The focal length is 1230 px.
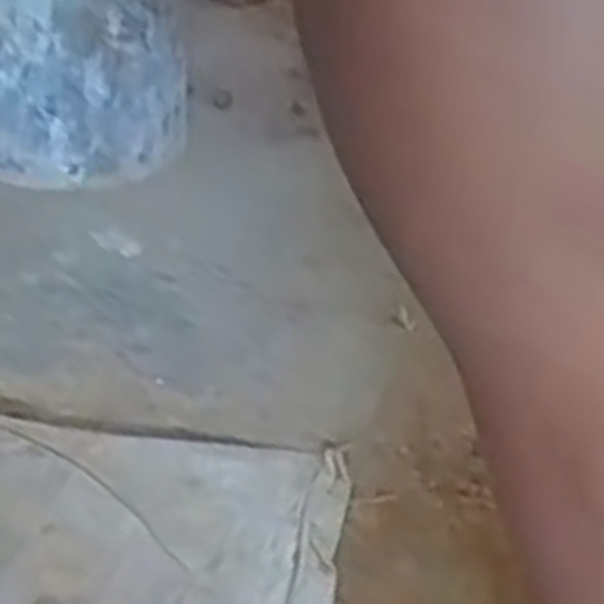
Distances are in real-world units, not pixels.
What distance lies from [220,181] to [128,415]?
0.248 m

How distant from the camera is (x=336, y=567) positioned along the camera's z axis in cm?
59.5

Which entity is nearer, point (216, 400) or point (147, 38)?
point (216, 400)

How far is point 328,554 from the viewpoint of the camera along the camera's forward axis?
1.975 feet

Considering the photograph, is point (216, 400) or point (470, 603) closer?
point (470, 603)

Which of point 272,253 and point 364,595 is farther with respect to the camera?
point 272,253

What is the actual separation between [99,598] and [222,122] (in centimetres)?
43.3

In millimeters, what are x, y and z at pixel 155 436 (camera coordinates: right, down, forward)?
(-80, 73, 673)

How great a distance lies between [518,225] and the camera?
0.221 metres

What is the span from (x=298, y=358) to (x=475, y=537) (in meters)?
0.175

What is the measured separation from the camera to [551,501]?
262 mm

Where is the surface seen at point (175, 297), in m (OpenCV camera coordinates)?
(-0.080, -0.003, 0.790)

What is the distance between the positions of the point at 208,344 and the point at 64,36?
23.9 cm

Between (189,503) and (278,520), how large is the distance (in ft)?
0.154

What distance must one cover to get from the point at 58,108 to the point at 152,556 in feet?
1.200

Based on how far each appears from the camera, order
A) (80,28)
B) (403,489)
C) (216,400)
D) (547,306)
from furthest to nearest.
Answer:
(80,28) > (216,400) > (403,489) > (547,306)

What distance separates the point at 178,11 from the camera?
89.6 cm

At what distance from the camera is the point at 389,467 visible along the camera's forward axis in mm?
655

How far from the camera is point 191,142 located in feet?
2.872

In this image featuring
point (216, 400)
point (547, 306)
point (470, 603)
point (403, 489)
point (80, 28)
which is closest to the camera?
point (547, 306)

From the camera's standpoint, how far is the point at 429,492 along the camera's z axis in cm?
63.6

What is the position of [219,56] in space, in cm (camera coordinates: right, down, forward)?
(-6.1, -18.1, 92.6)

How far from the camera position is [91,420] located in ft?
2.223
